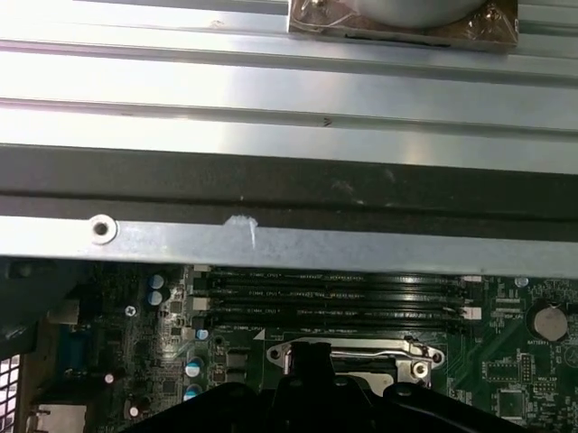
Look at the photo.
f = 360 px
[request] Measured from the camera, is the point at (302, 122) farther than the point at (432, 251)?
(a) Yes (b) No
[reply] (a)
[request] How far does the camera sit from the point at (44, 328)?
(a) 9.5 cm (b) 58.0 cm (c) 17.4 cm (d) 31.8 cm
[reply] (c)
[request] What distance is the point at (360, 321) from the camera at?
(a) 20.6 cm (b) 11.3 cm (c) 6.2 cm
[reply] (a)
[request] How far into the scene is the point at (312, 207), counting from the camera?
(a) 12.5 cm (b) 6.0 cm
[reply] (b)
